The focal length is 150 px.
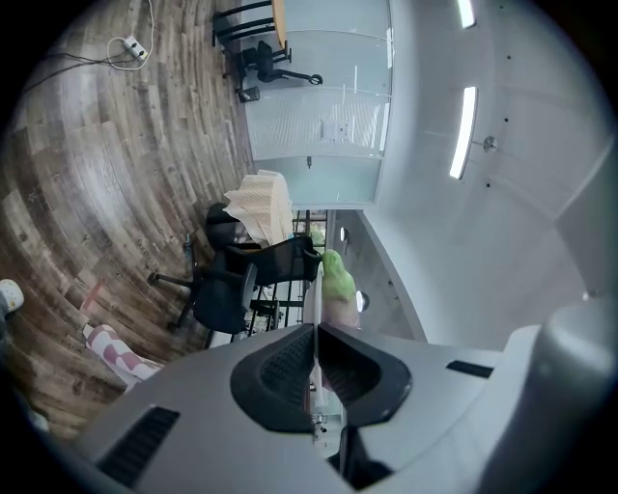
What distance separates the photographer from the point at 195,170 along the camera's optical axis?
0.95m

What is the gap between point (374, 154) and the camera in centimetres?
221.0

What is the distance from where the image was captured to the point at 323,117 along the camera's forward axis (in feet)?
5.94

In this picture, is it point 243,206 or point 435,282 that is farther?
point 435,282

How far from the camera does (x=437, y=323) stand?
1.18 metres

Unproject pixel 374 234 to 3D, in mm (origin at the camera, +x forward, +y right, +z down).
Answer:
(2446, 1114, -247)

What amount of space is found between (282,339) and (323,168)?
2.73 metres

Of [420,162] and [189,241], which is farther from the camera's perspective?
[420,162]

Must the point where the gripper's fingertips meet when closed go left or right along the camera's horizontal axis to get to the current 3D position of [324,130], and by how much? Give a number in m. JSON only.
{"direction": "right", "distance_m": 0.215}

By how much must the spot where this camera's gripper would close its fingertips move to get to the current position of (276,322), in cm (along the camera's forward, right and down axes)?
(88.2, -26.0, 49.2)

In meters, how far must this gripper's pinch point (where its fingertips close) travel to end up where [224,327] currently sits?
0.95

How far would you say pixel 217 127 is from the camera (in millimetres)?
1111

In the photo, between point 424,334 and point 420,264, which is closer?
point 424,334

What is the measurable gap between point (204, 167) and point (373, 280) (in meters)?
4.78

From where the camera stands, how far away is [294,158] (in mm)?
2229

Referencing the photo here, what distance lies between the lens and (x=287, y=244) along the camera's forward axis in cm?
87.5

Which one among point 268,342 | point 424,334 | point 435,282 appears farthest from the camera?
point 435,282

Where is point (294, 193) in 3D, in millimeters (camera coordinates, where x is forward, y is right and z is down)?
(2630, -299, -1045)

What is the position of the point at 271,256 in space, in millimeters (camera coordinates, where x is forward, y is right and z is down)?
(905, -248, 46)

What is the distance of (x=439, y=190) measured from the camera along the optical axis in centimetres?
201.7

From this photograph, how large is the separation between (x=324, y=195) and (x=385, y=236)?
1354 millimetres

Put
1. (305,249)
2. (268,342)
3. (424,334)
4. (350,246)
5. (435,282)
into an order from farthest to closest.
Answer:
(350,246) → (435,282) → (424,334) → (305,249) → (268,342)

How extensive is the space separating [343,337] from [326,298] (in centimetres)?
4.0

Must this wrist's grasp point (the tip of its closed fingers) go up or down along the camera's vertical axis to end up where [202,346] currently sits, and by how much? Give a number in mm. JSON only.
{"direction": "down", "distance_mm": 807}

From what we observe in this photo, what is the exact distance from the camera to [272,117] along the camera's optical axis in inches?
68.52

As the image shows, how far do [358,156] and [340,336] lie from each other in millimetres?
2841

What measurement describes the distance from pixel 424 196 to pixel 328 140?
2185mm
